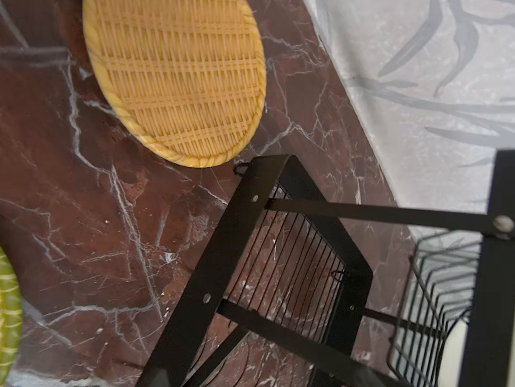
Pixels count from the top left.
1. Can you say whether moving the gripper left would take it toward the orange woven-look round plate at x=170, y=25? Answer in JSON.
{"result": true}
2. Is 20 inches forward too short, in the sense that the gripper's fingertips would stop short of the orange woven-look round plate at x=170, y=25? Answer in JSON.
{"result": false}
